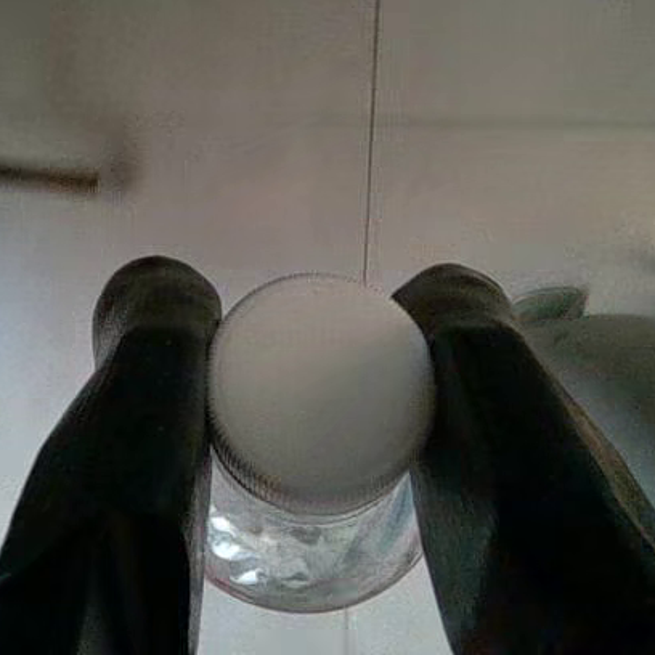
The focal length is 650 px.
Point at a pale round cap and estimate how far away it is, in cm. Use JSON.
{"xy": [321, 381], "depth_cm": 7.7}
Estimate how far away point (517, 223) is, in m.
0.589
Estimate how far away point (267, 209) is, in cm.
62.5
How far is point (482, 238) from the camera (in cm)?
59.5
